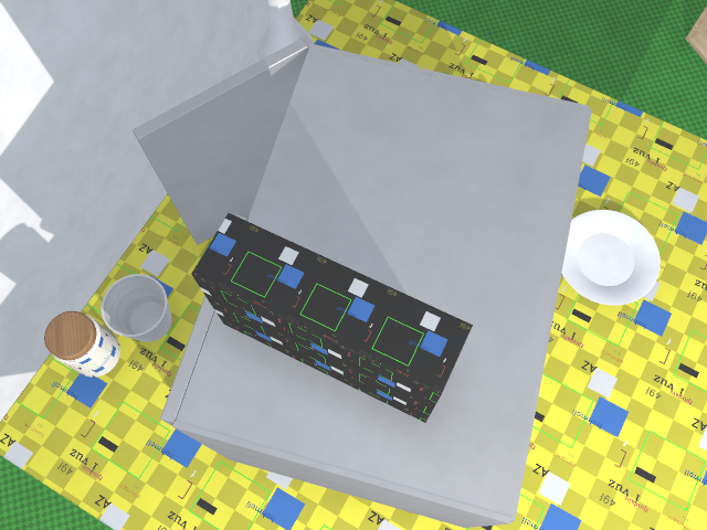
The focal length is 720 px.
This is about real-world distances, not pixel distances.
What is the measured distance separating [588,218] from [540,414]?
0.30 m

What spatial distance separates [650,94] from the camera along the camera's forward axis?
1.86 meters

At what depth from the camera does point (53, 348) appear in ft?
2.94

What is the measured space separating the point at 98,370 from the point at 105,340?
0.170 feet

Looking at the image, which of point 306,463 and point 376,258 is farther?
point 376,258

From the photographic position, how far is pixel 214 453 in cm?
95.3

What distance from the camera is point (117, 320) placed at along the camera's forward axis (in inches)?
38.43

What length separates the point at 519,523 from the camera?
918 mm

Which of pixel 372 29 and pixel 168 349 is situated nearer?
pixel 168 349

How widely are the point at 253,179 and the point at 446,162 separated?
12.99 inches

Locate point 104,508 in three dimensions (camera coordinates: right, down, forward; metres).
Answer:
(-0.321, 0.314, 0.930)

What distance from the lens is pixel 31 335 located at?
1.24 meters

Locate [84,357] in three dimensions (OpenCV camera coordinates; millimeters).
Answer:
(-339, 116, 908)

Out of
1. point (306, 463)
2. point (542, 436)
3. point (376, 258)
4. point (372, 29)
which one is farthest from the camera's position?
point (372, 29)

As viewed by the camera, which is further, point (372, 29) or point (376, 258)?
point (372, 29)

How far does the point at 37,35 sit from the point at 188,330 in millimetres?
430

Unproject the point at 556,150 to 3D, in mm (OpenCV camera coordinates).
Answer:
(214, -121, 762)

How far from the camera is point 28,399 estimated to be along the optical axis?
0.98 metres

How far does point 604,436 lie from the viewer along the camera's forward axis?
37.59 inches

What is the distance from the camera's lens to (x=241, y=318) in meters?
0.63

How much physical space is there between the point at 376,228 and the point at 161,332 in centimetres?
40.3

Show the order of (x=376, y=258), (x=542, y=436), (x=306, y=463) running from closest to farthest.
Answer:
1. (x=306, y=463)
2. (x=376, y=258)
3. (x=542, y=436)

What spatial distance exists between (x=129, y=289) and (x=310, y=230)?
0.37 meters
